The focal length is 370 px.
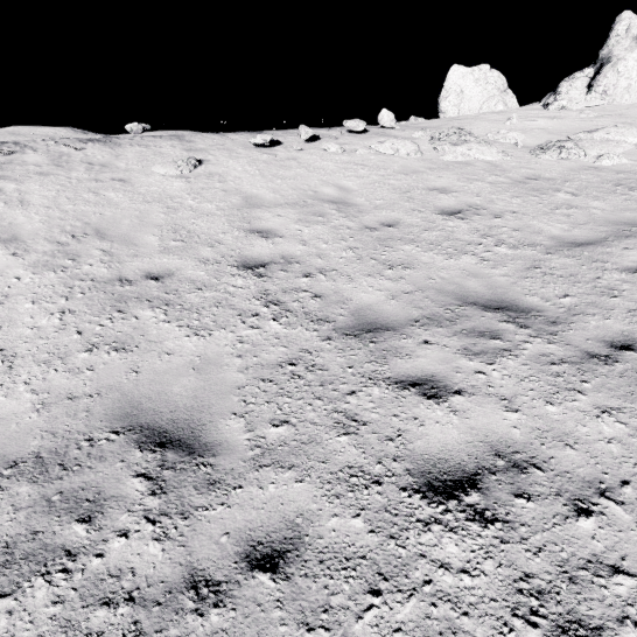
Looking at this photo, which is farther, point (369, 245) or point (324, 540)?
point (369, 245)

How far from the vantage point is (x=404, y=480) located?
276cm

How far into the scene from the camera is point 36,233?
6.07 meters

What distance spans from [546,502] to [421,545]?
0.96 metres

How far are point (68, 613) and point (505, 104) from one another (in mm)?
21242

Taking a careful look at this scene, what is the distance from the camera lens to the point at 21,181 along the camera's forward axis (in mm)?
7731

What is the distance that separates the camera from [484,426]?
10.3ft

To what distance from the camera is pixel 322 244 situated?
20.8 ft

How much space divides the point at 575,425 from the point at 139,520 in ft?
11.4

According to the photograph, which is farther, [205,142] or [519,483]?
[205,142]

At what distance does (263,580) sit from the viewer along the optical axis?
2.21 metres

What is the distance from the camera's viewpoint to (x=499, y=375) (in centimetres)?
365

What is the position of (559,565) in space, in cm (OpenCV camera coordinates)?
(147, 150, 219)

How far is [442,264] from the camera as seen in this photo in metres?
5.92

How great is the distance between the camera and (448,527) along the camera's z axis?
2.43 meters

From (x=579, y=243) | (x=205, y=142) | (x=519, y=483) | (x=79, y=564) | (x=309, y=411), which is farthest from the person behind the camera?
(x=205, y=142)

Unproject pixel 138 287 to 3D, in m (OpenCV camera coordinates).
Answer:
(-2.43, -0.41, 5.13)

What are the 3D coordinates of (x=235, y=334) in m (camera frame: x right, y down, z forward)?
(-1.00, 0.20, 4.52)

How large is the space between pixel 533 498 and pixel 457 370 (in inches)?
55.8

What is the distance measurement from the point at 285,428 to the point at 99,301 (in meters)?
3.15

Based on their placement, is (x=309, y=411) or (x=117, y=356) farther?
(x=117, y=356)

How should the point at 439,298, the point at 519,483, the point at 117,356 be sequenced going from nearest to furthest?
the point at 519,483 → the point at 117,356 → the point at 439,298

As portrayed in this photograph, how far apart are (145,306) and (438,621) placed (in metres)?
4.41
